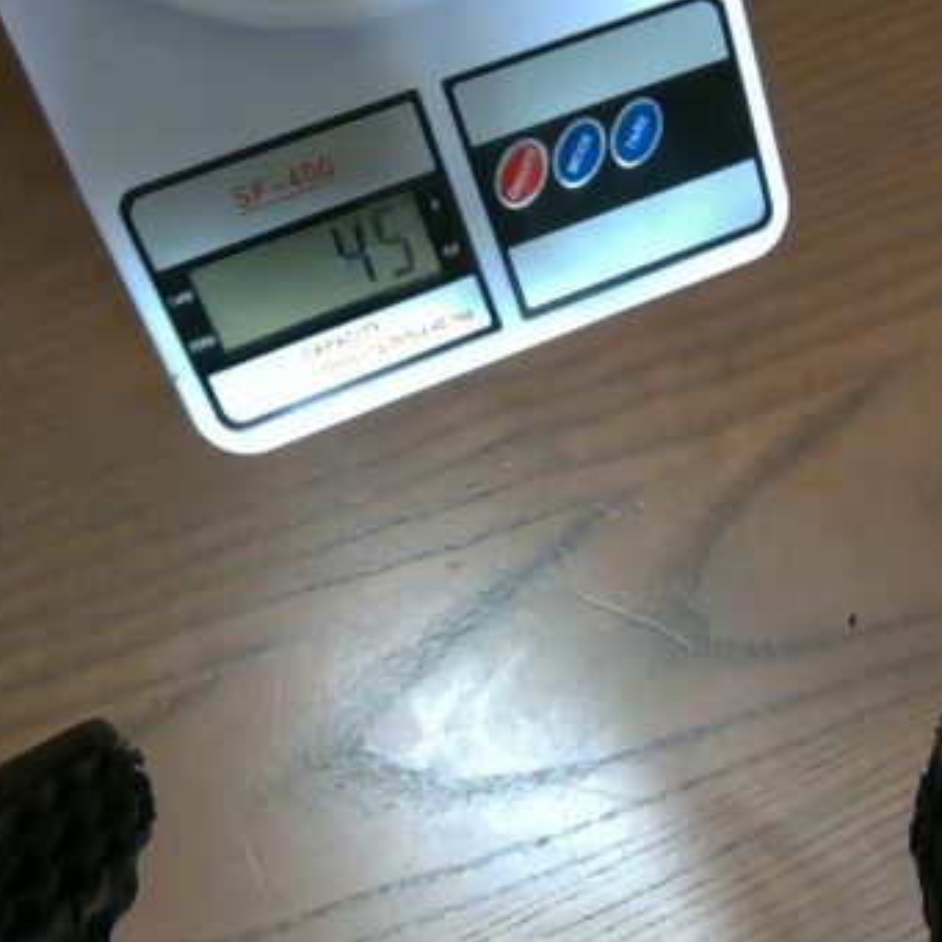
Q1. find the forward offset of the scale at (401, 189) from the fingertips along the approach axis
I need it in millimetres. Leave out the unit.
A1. 133

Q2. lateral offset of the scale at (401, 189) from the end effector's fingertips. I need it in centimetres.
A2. left 3.0

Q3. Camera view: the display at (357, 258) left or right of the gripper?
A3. left

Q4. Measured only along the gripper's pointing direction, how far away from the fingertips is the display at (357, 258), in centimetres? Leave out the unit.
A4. 12.8

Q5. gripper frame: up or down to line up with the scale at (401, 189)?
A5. up

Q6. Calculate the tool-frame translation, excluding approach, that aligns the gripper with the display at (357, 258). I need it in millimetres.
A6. left 40, up 27

